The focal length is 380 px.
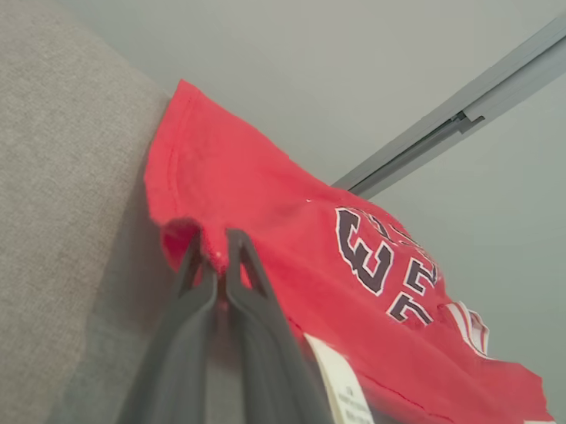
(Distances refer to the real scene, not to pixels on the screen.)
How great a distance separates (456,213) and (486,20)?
1.011ft

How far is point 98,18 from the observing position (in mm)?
453

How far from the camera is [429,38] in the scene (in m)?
0.48

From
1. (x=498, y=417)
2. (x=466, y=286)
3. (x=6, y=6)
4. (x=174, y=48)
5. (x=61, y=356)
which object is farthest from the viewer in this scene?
(x=466, y=286)

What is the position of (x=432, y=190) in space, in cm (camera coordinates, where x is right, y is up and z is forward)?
(23.6, 3.5, 64.5)

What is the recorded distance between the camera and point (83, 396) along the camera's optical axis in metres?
0.12

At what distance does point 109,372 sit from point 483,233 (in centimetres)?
68.7

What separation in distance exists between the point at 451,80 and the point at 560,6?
136 millimetres

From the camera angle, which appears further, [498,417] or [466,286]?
[466,286]

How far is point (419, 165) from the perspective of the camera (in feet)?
2.01

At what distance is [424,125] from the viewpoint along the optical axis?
1.865ft

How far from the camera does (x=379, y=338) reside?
0.721ft

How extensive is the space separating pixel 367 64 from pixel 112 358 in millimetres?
475

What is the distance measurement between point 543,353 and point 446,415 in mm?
834

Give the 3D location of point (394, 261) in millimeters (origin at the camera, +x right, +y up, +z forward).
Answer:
(81, -37, 301)

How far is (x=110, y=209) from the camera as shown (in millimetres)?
172

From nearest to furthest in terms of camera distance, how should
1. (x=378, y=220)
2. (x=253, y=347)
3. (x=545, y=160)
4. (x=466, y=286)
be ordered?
(x=253, y=347) → (x=378, y=220) → (x=545, y=160) → (x=466, y=286)

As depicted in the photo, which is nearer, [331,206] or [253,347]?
[253,347]

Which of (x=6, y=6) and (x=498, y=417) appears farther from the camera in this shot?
(x=498, y=417)

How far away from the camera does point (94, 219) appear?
0.528ft

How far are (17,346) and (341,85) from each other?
1.609 ft

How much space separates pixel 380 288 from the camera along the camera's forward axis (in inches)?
10.88

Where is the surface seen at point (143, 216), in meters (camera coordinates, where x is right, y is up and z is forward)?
(-0.071, -0.003, 0.185)
